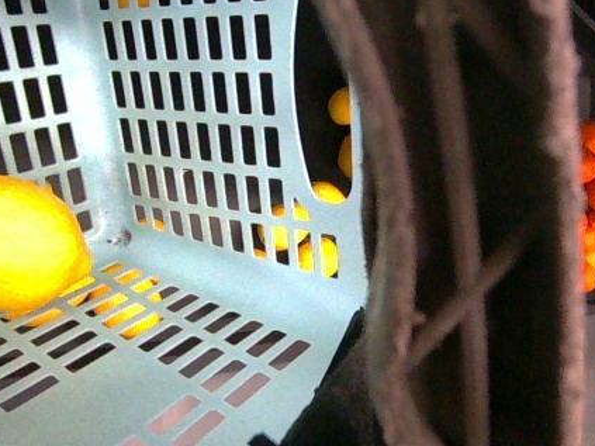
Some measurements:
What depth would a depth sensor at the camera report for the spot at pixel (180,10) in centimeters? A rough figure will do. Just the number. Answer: 28
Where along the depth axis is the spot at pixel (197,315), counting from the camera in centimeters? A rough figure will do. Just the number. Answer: 30
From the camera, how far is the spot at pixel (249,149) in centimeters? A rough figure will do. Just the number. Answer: 30
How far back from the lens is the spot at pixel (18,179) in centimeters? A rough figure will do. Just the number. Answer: 29
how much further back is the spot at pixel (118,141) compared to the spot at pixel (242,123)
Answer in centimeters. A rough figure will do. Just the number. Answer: 5
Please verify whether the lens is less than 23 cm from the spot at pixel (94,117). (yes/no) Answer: no
